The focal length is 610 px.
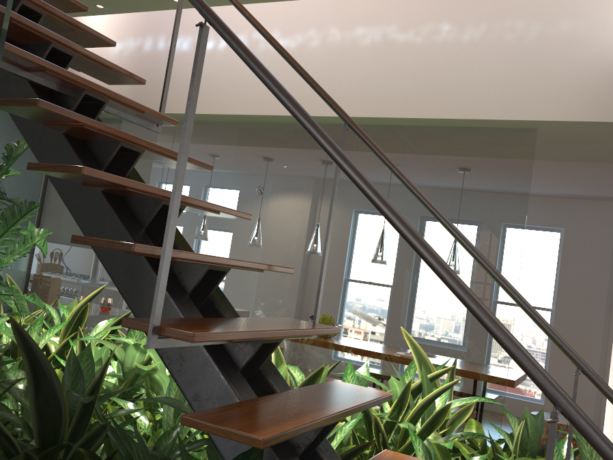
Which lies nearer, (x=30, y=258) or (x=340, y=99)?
(x=340, y=99)

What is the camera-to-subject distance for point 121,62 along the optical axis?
14.3ft

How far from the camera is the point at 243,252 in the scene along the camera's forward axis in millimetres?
3862

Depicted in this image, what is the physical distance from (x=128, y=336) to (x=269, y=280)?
1257mm

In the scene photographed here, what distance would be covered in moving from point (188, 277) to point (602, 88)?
7.49 ft

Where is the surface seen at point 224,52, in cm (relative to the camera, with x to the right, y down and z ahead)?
(-53, -116, 395)

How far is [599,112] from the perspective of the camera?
9.47 ft

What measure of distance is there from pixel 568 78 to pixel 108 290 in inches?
128

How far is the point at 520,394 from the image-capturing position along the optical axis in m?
7.35

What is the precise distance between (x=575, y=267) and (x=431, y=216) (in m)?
4.63

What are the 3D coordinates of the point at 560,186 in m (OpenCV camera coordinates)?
(2.46, -0.42, 5.80)

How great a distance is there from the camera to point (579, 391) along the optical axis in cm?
699

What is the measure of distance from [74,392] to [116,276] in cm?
46

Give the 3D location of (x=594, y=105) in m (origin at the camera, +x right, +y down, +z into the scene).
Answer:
(1.40, -0.60, 2.90)

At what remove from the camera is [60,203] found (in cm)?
465

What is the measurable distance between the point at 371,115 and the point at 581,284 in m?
4.89

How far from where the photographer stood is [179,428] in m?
1.96

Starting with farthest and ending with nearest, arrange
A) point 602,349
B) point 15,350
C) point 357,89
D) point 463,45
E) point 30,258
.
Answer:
point 602,349 > point 30,258 > point 357,89 > point 463,45 > point 15,350

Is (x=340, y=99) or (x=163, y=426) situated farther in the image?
(x=340, y=99)

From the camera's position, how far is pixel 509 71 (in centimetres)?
311

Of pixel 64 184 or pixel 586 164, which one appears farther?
pixel 586 164

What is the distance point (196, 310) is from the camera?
5.40 ft

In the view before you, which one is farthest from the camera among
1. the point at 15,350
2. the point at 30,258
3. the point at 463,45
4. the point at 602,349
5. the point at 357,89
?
the point at 602,349
